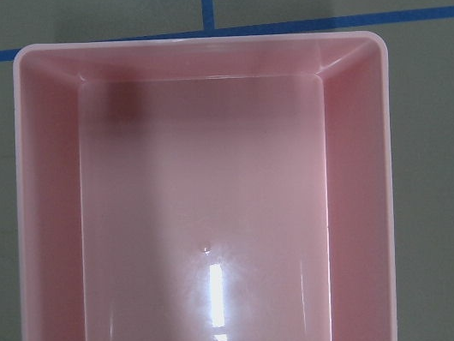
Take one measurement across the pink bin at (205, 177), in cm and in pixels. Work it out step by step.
True span ~ 24.8 cm
Edge pixels: (18, 200), (391, 187)
Span in pixels = sqrt((391 - 18)**2 + (200 - 187)**2) = 373 px
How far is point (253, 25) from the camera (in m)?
0.363
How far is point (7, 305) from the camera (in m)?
0.370
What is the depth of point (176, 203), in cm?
36.3
